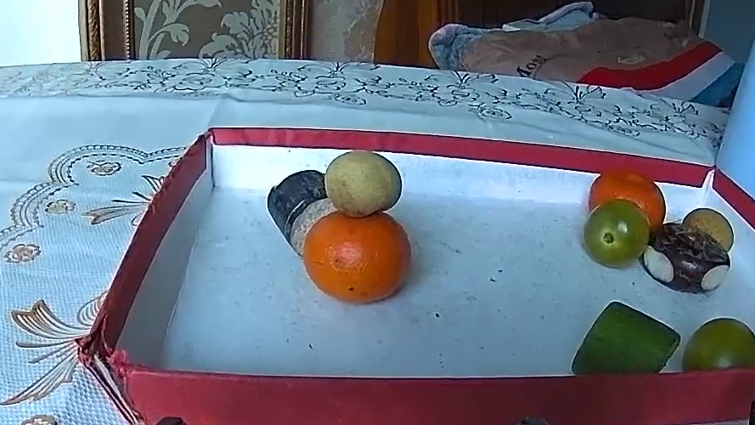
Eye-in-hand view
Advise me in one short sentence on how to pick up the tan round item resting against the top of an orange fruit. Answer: Grip it gently around its sides and lift it straight up so the orange fruit underneath doesn't roll.
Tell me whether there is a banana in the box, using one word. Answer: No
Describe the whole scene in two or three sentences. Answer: A shallow box with red edges and a white interior sits on a white cloth with decorative floral patterns. It holds round orange, green and tan items, along with a cut green piece and some dark objects. Folded fabric and a patterned panel with a gold-brown frame are visible in the background.
Would the tan round fruit at [363, 184] make it through a 2 centimetres-wide passage? Answer: nope
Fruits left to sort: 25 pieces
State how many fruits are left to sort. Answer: 25 pieces
